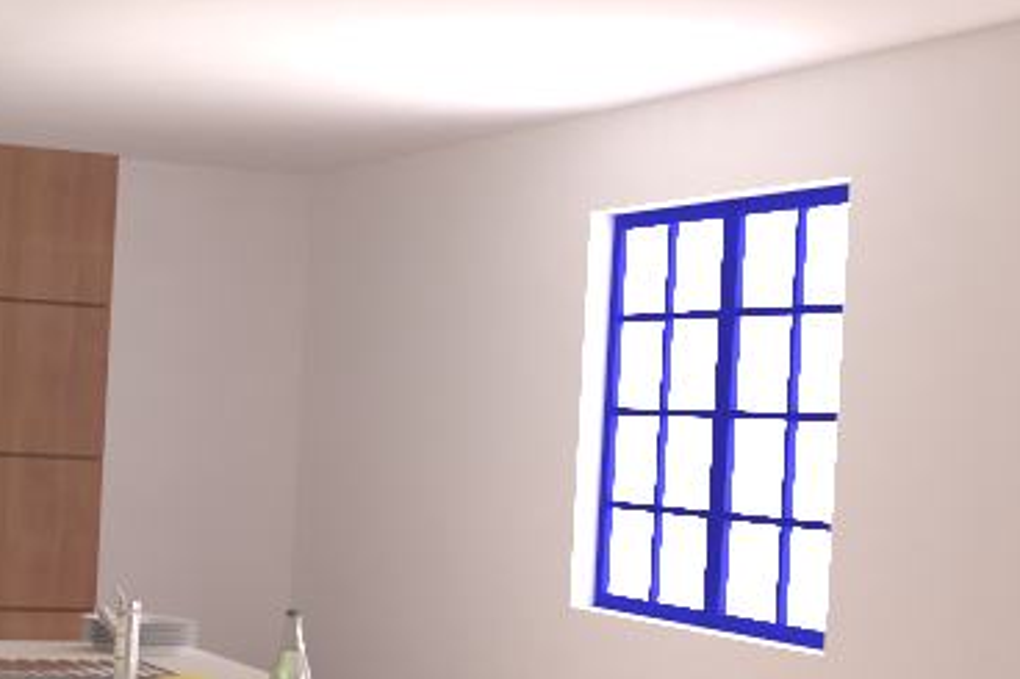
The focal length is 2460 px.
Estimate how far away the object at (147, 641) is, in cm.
543.6
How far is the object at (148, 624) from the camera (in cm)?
543.5
